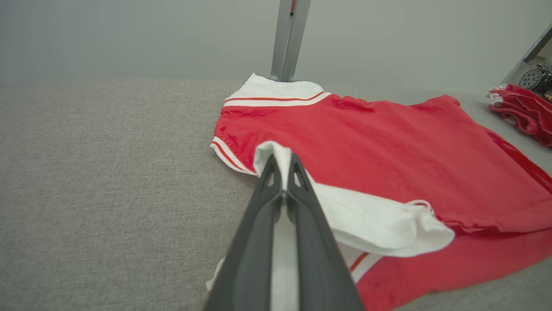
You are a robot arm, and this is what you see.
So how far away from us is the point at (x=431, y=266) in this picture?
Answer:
~161 millimetres.
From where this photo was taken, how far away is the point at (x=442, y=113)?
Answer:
~325 millimetres.
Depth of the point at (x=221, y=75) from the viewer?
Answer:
~624 millimetres.
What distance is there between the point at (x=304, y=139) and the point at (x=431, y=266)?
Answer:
~157 millimetres.
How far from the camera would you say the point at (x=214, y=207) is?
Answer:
~171 millimetres.
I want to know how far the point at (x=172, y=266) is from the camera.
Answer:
~139 millimetres.
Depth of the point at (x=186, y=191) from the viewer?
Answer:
~178 millimetres.
